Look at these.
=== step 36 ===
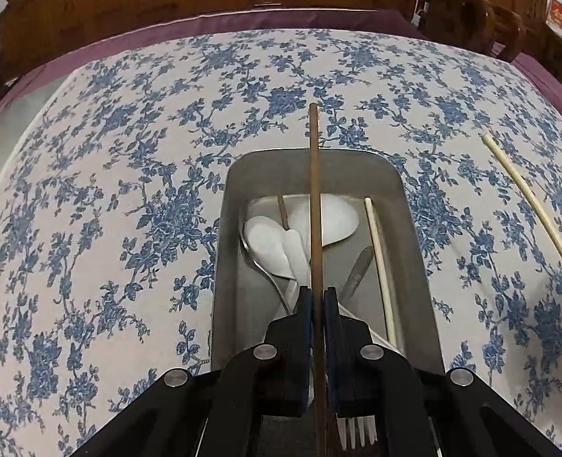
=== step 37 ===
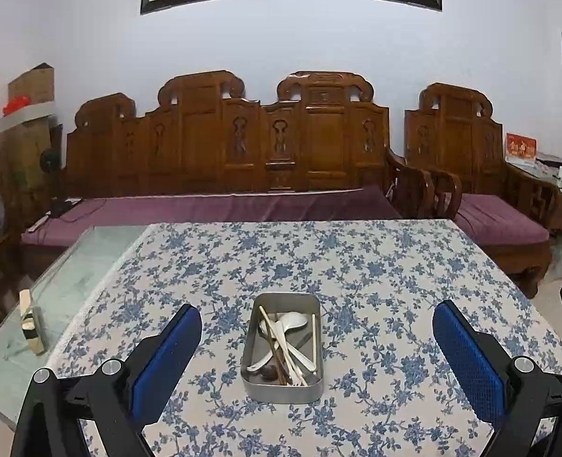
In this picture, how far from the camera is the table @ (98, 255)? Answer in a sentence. The camera depth at the table @ (98, 255) is 30.7 inches.
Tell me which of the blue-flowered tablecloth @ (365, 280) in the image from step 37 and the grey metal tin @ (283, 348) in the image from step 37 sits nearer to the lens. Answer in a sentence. Between the blue-flowered tablecloth @ (365, 280) in the image from step 37 and the grey metal tin @ (283, 348) in the image from step 37, the one closer to the camera is the grey metal tin.
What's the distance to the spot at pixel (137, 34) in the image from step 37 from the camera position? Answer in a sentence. The spot at pixel (137, 34) in the image from step 37 appears at a camera distance of 52.4 inches.
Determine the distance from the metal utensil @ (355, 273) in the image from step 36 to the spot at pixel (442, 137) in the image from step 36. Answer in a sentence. The distance from the metal utensil @ (355, 273) in the image from step 36 to the spot at pixel (442, 137) in the image from step 36 is 8.5 inches.
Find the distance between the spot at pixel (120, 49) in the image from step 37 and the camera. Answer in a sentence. Seen from the camera, the spot at pixel (120, 49) in the image from step 37 lies at a depth of 54.0 inches.
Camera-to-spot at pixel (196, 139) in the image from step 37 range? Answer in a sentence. Measured from the camera, the spot at pixel (196, 139) in the image from step 37 is 60.2 inches away.
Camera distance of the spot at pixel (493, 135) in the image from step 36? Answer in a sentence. The z-distance from the camera to the spot at pixel (493, 135) in the image from step 36 is 11.9 inches.
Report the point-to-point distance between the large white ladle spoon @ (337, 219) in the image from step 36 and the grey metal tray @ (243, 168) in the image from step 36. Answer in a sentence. In the real scene, the large white ladle spoon @ (337, 219) in the image from step 36 and the grey metal tray @ (243, 168) in the image from step 36 are separated by 3.1 inches, point to point.
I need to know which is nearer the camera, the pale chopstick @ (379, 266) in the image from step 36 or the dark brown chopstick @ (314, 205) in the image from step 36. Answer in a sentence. Between the pale chopstick @ (379, 266) in the image from step 36 and the dark brown chopstick @ (314, 205) in the image from step 36, the one closer to the camera is the dark brown chopstick.
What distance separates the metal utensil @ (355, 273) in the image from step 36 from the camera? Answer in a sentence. Looking through the camera, the metal utensil @ (355, 273) in the image from step 36 is about 8.2 inches away.
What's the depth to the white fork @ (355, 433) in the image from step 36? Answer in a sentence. The white fork @ (355, 433) in the image from step 36 lies at roughly 5.8 inches from the camera.
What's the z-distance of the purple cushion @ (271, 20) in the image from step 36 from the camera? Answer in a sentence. The distance between the lens and the purple cushion @ (271, 20) in the image from step 36 is 30.8 inches.
